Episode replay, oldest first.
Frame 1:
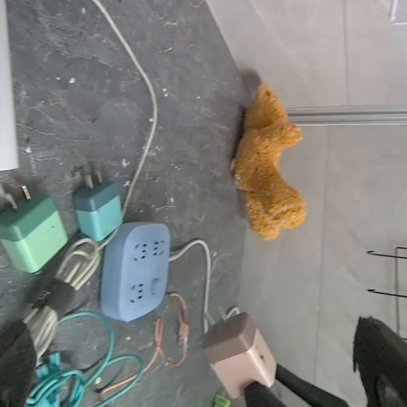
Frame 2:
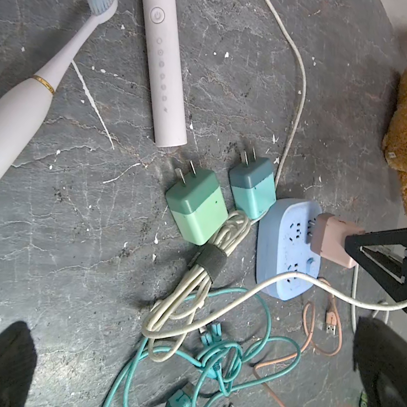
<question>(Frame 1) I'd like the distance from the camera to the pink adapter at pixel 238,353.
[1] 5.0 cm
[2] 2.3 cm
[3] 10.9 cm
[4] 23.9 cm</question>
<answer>[4]</answer>
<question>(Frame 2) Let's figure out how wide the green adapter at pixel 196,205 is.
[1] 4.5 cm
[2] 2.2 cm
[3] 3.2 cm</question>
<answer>[1]</answer>
